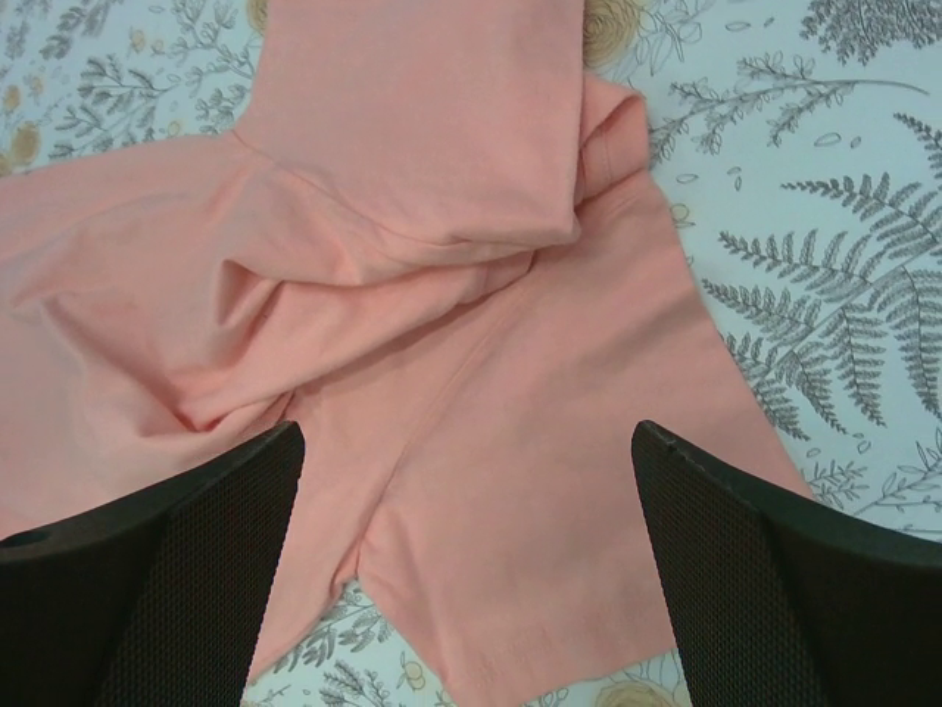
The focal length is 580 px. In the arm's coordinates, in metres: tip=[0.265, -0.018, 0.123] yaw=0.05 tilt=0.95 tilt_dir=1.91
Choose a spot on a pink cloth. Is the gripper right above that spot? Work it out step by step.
Pink cloth: pixel (339, 265)
Where the gripper would land: (567, 409)
Offset right in the image ~ -0.099 m
Offset up in the image ~ 0.065 m
Image right, in the arm's axes = (cos(yaw), sin(yaw)) = (cos(0.05), sin(0.05)) = (0.999, 0.050)
Image up, in the arm's axes = (-sin(yaw), cos(yaw)) = (-0.050, 0.999)
Move = offset right * image right + offset up * image up = -0.099 * (0.999, 0.050) + 0.065 * (-0.050, 0.999) = (-0.102, 0.060) m
New position = tip + move = (0.265, -0.018) + (-0.102, 0.060) = (0.163, 0.042) m
Length of the move = sqrt((-0.102)**2 + 0.060**2) = 0.118 m
Lined up (within 0.02 m)? 0.118 >= 0.02, so no
